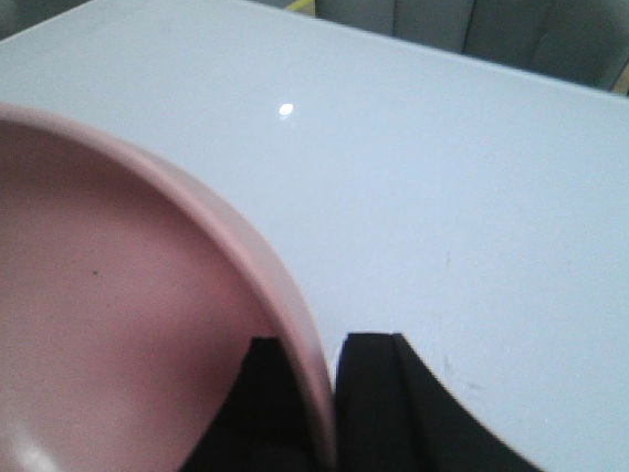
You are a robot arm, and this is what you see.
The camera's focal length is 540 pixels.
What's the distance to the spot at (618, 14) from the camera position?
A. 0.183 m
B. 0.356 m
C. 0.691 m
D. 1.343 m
C
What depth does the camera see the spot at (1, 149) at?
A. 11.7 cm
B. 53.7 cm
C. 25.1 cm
A
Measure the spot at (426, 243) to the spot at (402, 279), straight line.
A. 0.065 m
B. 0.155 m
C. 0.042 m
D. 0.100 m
C
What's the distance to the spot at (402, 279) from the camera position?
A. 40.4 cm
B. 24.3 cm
A
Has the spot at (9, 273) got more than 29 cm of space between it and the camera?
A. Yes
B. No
B
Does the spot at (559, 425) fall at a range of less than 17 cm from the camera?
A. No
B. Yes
A
